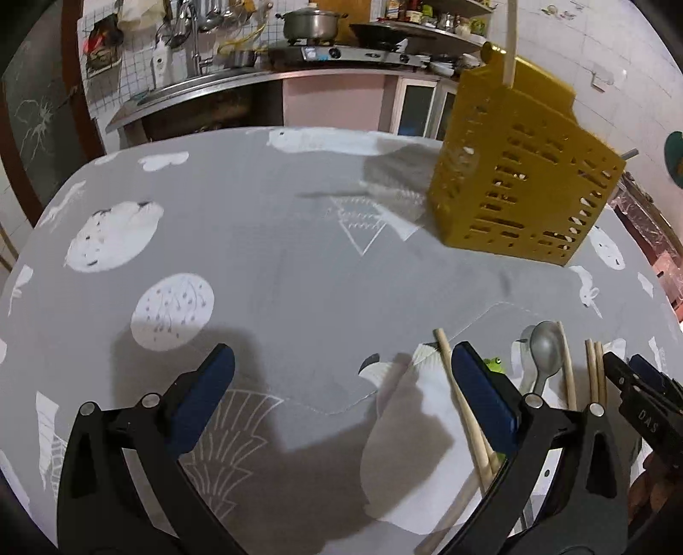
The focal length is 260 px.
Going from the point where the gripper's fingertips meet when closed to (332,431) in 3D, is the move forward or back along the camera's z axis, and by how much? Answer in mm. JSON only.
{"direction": "back", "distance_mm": 22}

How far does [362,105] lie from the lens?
1.038 m

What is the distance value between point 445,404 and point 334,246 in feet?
0.402

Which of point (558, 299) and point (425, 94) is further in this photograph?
point (425, 94)

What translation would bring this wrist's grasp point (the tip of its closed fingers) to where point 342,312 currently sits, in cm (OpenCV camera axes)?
(0.1, -1.2, 2.0)

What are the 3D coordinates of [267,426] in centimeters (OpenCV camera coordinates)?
(-3.5, 7.3, 10.7)

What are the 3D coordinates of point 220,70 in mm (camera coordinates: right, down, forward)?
(-563, -944, 866)

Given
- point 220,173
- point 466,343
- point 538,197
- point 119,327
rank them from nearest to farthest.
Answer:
point 466,343 → point 119,327 → point 538,197 → point 220,173

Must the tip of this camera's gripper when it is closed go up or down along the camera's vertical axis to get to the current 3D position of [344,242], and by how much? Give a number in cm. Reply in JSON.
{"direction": "up", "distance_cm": 5.5}

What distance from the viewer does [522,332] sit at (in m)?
0.148

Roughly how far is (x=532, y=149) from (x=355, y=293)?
152 mm

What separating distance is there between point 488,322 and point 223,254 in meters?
0.184

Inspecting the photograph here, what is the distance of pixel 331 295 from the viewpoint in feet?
0.515

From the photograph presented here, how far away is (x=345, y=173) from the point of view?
0.240 meters

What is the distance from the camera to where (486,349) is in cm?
14.0

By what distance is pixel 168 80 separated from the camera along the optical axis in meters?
0.764

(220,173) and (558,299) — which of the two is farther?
(220,173)

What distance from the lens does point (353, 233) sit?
0.190 metres

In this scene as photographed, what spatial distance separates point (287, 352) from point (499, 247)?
0.180 meters

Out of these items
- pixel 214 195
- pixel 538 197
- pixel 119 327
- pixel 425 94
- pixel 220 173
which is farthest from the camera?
pixel 425 94

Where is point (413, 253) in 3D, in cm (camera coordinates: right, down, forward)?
(5.2, -1.4, 18.4)

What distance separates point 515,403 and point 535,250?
7.13 inches

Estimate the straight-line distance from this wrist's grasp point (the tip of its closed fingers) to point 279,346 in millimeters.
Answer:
33

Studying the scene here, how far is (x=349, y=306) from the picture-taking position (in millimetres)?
153

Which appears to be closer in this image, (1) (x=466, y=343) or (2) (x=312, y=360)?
(1) (x=466, y=343)

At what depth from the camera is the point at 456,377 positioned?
10.1 cm

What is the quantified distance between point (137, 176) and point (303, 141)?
20.5 cm
